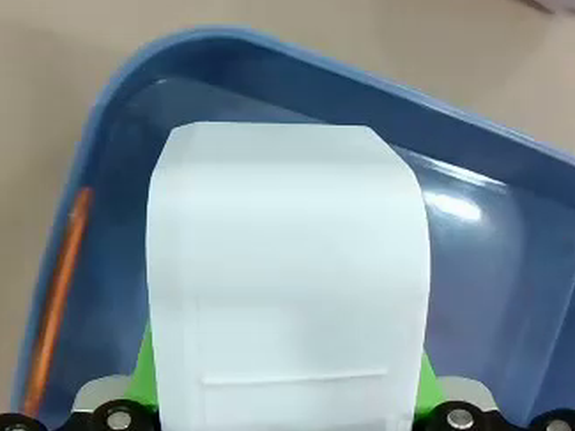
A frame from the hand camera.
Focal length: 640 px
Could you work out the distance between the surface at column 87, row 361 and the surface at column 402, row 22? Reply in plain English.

Close to 0.209 m.

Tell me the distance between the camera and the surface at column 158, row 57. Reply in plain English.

The camera is 0.177 m from the surface at column 158, row 57.

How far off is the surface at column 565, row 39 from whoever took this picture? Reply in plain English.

About 0.321 m.

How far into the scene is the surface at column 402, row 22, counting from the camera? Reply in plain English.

I'd say 0.290 m.

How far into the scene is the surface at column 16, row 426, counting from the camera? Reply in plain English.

Roughly 0.097 m from the viewpoint.

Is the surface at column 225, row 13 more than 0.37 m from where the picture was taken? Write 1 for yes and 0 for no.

0

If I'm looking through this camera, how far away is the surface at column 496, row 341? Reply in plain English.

It's roughly 0.323 m from the lens.

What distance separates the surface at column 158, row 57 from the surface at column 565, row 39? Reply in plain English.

It's about 0.243 m.

